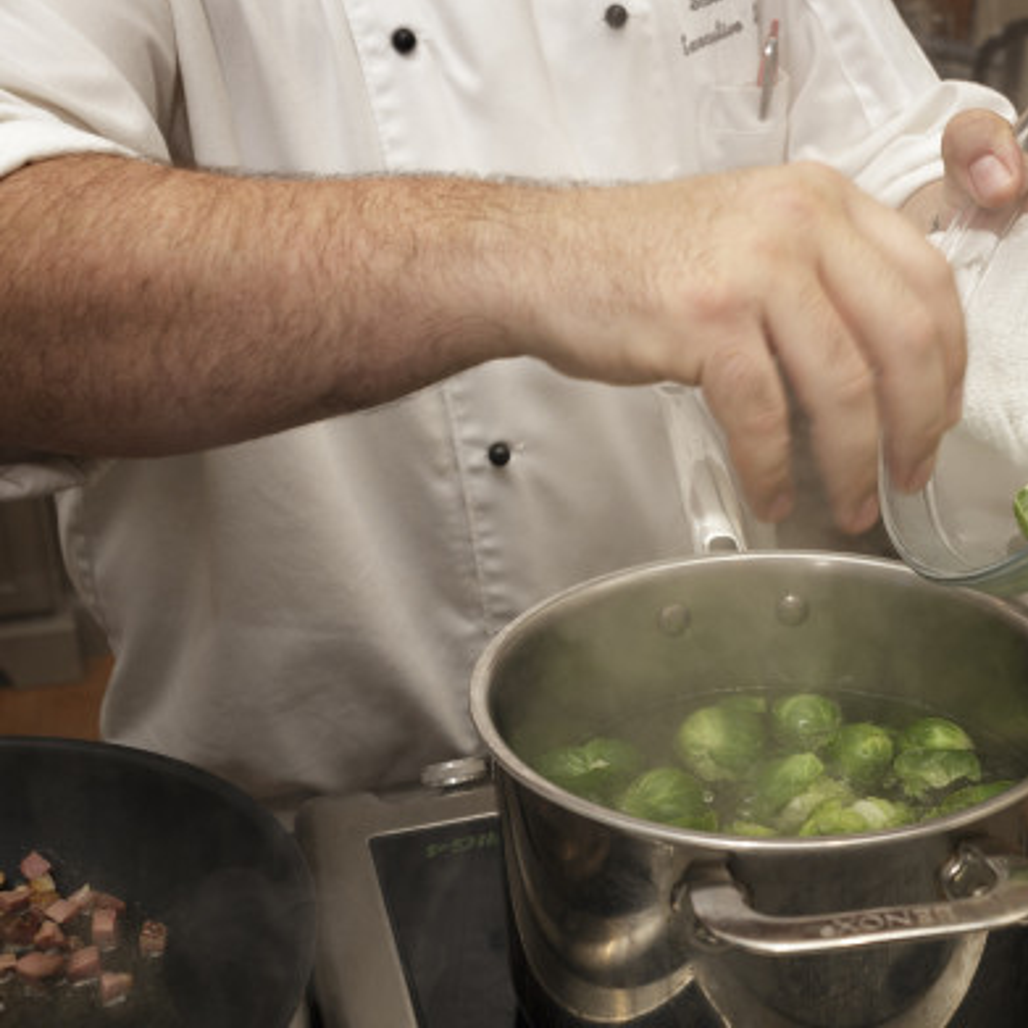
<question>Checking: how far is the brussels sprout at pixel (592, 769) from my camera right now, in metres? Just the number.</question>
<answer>0.887</answer>
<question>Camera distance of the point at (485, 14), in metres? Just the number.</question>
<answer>1.087</answer>
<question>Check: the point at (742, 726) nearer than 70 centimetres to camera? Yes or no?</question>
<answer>no</answer>
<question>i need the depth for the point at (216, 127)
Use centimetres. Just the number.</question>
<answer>106.0</answer>
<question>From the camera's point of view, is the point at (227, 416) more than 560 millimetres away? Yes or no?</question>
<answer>yes</answer>
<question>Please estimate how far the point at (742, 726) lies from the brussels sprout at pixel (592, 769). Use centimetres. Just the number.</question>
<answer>7.0</answer>
